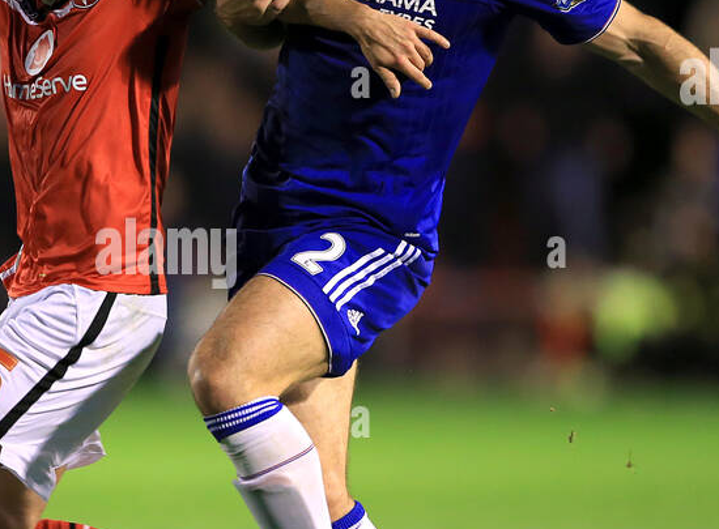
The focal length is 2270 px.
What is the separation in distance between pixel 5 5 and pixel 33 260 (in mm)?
704

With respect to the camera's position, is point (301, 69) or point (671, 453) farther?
point (671, 453)

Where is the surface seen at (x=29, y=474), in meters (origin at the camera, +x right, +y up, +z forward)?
(-0.86, -0.55, 5.89)

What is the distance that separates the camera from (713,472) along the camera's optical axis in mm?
13203

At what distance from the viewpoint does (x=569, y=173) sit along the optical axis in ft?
61.0

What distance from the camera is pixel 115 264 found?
588 cm

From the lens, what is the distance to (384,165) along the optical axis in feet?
19.1

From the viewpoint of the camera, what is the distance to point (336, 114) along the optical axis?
584 centimetres

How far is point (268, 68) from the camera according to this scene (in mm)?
19265

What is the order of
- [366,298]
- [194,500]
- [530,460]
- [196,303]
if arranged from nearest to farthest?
[366,298] < [194,500] < [530,460] < [196,303]

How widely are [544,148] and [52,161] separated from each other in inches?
512

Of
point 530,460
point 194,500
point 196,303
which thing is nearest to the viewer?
point 194,500

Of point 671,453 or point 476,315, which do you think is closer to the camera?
point 671,453

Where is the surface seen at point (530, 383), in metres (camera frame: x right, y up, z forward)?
(1.36, -0.95, 18.35)

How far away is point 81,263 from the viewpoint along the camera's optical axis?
5.85m

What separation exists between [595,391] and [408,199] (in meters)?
12.3

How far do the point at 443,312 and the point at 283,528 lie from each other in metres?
13.0

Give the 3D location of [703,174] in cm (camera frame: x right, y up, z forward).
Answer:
(272, 71, 1836)

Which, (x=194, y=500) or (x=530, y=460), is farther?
(x=530, y=460)

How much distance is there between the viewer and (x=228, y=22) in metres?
5.64

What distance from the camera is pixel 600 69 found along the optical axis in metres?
19.1

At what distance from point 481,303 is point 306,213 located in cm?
1273

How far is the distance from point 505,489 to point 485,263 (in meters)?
6.42
